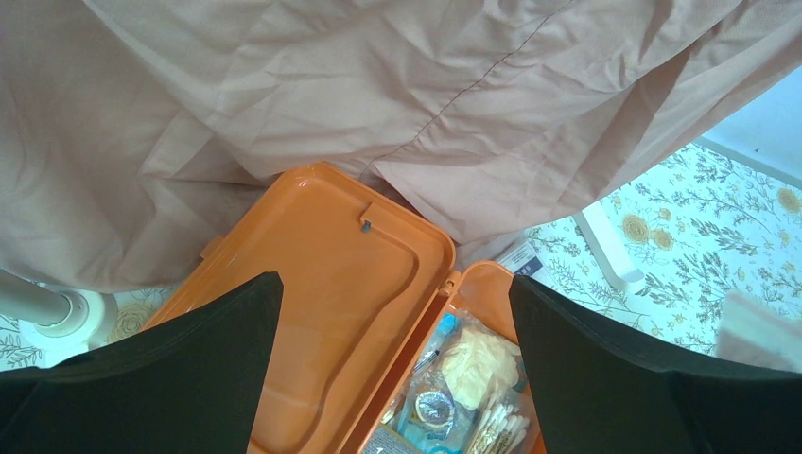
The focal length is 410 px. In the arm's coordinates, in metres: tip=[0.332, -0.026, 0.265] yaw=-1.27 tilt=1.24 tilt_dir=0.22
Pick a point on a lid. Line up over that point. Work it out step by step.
Lid: pixel (360, 257)
Spot straight below the gripper: (347, 334)
Gap right in the image ≈ 0.007 m
Gap up in the image ≈ 0.061 m
Image right, in the arm's axes = (cos(yaw), sin(yaw)) = (cos(-1.27), sin(-1.27)) = (0.296, -0.955)
Image up, in the arm's axes = (-sin(yaw), cos(yaw)) = (0.955, 0.296)
Move = gap right · image right + gap up · image up = 0.007 · (0.296, -0.955) + 0.061 · (0.955, 0.296) = (0.060, 0.011) m
Goal = tip + move = (0.332, -0.026) + (0.060, 0.011) = (0.392, -0.015) m
Distance to move = √(0.060² + 0.011²) = 0.061 m
Lined up before moving (within 0.02 m)? 0.061 ≥ 0.02, so no
